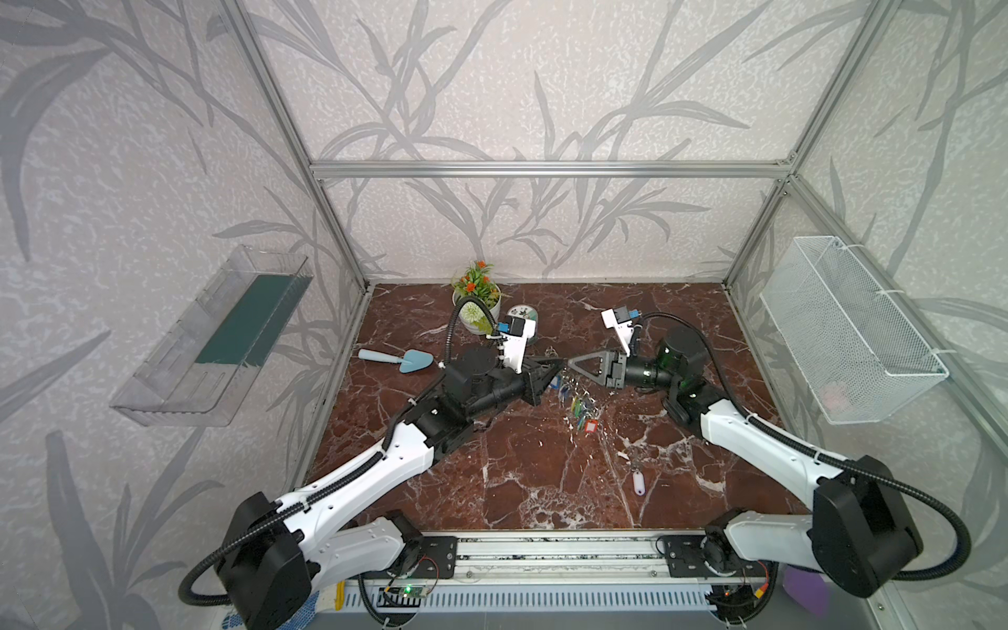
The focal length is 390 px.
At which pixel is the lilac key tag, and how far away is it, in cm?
(639, 482), 84.9 cm
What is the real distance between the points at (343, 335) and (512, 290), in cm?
53.2
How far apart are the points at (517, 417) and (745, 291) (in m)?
0.828
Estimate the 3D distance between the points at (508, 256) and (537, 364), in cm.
64.8
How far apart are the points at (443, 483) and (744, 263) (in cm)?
106.0
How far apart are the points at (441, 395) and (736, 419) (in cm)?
44.2
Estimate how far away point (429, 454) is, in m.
0.522
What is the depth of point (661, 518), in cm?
80.4
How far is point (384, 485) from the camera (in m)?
0.494
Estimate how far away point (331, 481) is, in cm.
45.4
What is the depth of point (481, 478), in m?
0.854
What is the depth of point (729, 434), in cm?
56.0
